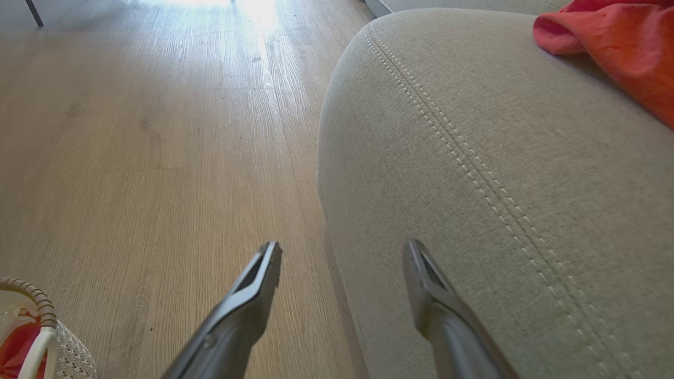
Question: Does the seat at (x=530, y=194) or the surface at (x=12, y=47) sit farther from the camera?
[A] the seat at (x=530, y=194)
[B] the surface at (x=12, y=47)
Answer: B

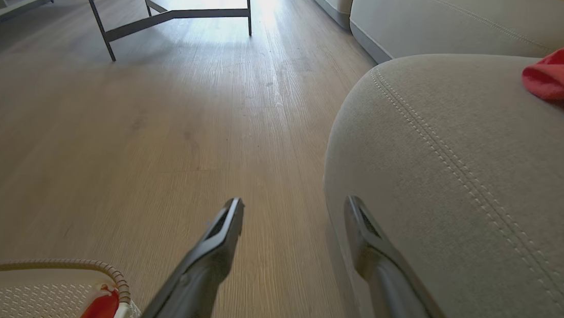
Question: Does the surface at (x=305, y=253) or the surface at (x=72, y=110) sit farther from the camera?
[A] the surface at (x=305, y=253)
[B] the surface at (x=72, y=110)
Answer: B

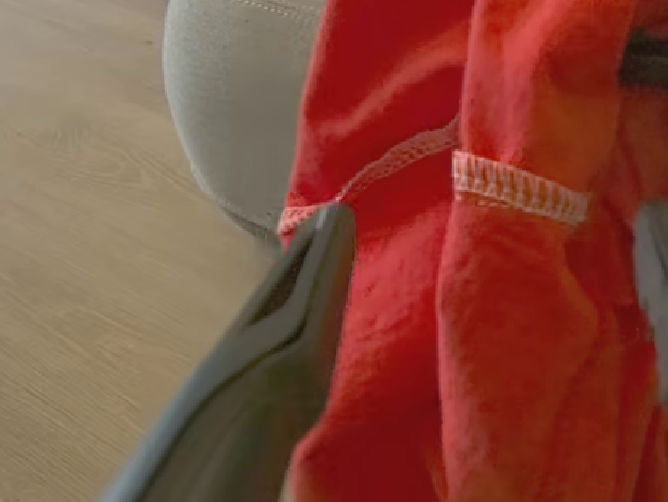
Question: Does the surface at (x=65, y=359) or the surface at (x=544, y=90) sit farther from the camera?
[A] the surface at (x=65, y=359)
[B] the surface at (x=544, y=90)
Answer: A

